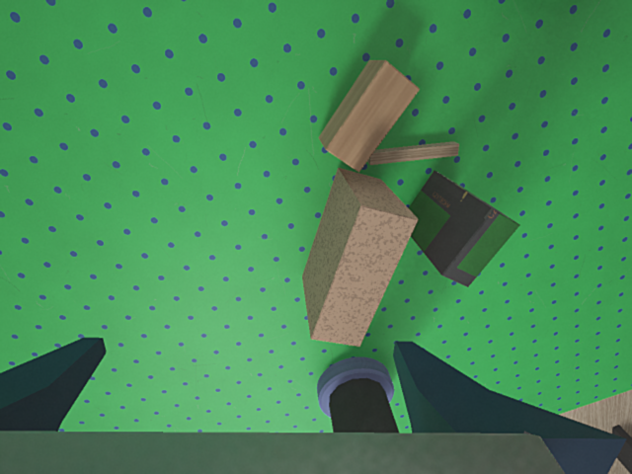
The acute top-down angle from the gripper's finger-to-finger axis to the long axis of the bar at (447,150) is 6 deg.
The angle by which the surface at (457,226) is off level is 90 deg.
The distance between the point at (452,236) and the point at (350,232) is 3.1 inches.
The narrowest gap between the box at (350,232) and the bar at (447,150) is 0.4 inches.
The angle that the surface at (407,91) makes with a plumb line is 90 deg.
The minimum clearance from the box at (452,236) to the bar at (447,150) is 0.5 inches.
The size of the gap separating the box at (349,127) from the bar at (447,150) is 0.4 inches.
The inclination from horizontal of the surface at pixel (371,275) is 0 deg.
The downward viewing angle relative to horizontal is 62 deg.
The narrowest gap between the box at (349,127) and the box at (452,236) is 2.8 inches.
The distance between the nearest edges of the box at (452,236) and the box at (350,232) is 1.3 inches.
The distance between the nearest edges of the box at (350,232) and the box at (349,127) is 0.4 inches.
